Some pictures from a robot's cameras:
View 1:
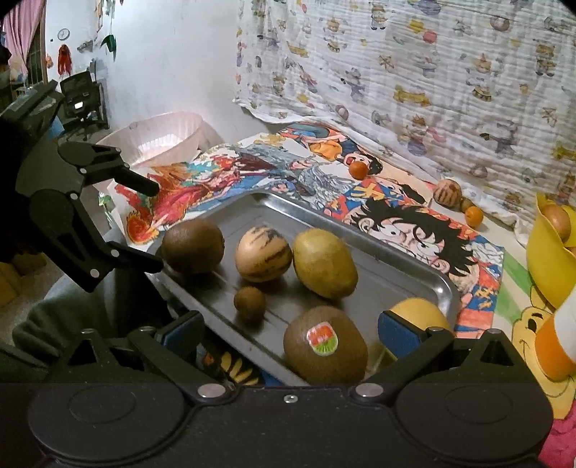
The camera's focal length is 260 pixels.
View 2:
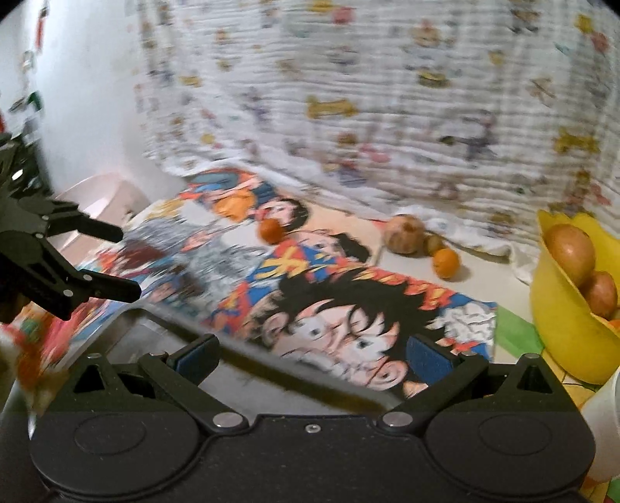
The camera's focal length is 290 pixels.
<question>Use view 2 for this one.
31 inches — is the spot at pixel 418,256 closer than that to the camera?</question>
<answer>Yes</answer>
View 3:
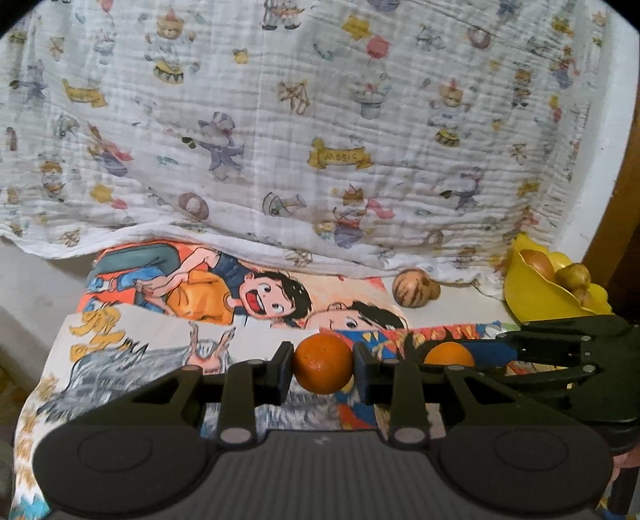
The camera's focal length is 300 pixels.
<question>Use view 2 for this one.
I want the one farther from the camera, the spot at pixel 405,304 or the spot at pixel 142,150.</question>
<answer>The spot at pixel 142,150</answer>
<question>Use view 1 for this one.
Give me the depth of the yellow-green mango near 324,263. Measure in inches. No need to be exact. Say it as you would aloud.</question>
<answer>Nine inches</answer>
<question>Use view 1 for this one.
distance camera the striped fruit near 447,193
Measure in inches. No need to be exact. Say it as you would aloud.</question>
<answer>Sixteen inches</answer>
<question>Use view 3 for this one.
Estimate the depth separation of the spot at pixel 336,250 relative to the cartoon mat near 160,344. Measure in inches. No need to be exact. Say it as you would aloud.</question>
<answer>Five inches</answer>
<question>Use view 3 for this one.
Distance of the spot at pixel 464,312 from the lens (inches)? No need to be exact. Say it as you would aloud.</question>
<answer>Fifteen inches</answer>
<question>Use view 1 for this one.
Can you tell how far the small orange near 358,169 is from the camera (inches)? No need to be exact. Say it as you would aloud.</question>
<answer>Seventeen inches</answer>
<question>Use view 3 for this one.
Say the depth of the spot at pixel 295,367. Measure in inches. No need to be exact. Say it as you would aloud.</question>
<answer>Six inches</answer>
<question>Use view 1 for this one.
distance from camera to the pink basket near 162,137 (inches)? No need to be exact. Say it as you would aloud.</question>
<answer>Forty-four inches</answer>
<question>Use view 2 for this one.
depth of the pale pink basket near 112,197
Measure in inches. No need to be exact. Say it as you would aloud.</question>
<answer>Twenty-seven inches</answer>
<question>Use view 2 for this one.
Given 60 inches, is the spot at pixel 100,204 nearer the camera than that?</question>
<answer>Yes</answer>
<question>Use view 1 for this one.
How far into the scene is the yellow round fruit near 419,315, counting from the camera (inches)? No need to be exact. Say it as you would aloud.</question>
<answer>Seven inches</answer>
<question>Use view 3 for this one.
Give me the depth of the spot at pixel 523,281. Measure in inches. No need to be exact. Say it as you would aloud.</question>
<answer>Fourteen inches</answer>
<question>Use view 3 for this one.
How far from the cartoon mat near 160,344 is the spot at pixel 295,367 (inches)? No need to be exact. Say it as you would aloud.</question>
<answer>Six inches</answer>
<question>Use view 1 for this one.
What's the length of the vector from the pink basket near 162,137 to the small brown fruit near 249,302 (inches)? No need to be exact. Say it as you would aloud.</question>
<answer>Forty-eight inches</answer>
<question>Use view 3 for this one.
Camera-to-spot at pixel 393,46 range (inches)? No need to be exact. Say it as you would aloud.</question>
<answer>Nine inches</answer>
